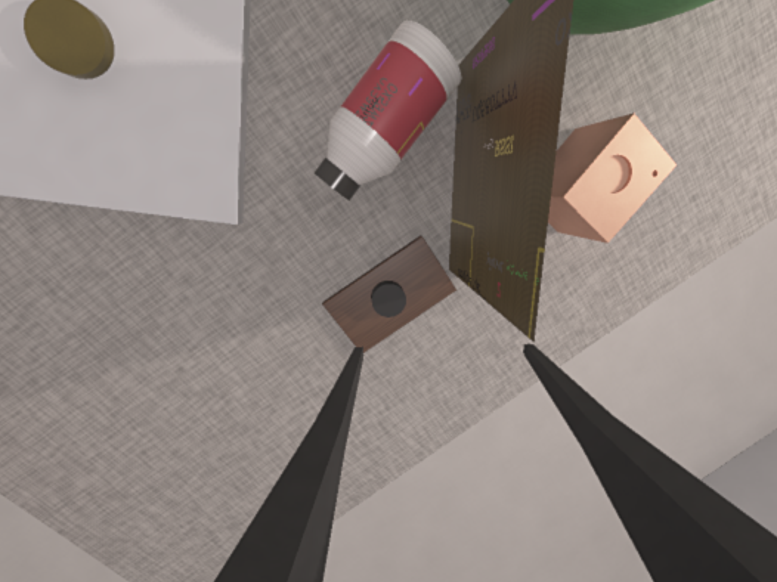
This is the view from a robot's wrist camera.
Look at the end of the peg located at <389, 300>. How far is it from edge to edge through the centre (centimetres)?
2.7cm
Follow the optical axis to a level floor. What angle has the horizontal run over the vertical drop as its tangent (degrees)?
17 deg
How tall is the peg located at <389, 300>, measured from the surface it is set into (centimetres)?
1.2cm
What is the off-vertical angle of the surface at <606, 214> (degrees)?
90 deg
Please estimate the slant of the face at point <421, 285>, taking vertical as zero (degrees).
90 deg
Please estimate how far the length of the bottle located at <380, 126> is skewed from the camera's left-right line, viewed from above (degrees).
52 deg
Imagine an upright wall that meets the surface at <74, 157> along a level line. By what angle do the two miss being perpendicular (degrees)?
0 deg
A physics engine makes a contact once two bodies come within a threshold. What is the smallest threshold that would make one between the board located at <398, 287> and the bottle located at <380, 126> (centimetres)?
5.6cm
